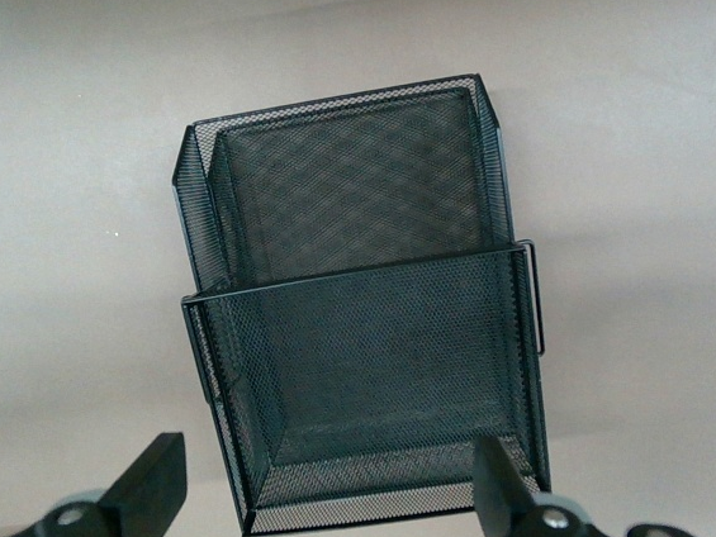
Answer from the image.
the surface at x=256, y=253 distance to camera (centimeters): 50.2
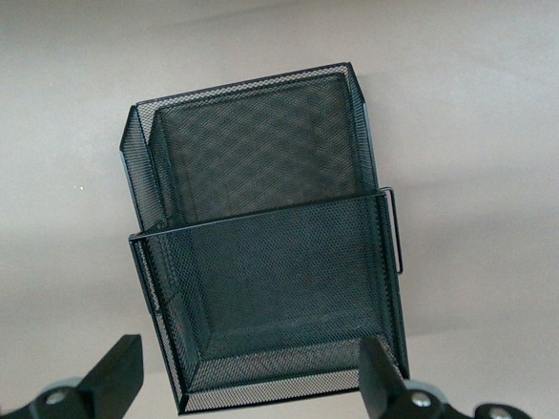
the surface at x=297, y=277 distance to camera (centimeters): 50.7
